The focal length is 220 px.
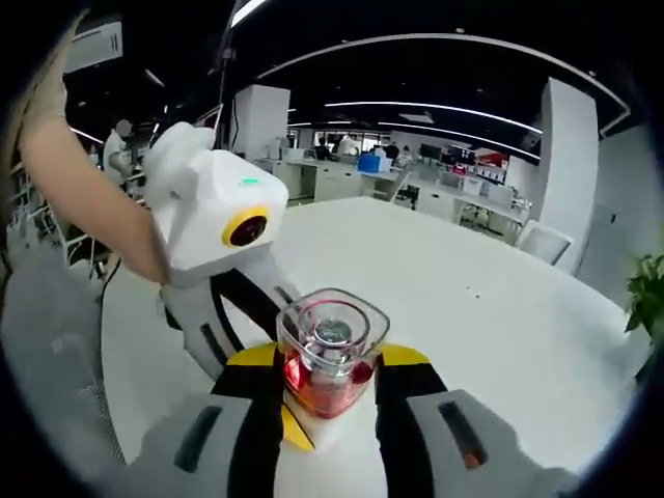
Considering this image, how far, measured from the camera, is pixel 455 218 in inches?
93.02

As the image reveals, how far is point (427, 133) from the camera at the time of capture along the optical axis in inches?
190.19

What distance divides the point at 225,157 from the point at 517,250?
103.9cm

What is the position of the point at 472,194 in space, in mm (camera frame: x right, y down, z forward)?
(1832, -699, 2301)

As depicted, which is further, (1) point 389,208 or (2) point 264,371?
(1) point 389,208

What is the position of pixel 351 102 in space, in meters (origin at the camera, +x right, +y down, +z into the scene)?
(0.530, -3.559, 4.416)

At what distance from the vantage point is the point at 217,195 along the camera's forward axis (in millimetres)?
86

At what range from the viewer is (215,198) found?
8.6 centimetres

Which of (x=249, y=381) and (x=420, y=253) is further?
(x=420, y=253)

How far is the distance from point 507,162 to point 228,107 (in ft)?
22.752

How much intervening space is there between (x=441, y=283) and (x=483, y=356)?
0.204 m

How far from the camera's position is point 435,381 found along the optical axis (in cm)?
6.8

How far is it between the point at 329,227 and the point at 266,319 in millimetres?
546

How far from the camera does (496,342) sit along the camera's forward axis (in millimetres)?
258

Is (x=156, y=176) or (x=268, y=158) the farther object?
(x=268, y=158)

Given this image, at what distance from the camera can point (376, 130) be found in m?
5.167

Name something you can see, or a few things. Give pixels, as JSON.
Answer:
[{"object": "forearm", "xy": [88, 197]}]

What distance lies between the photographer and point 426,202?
6.990ft
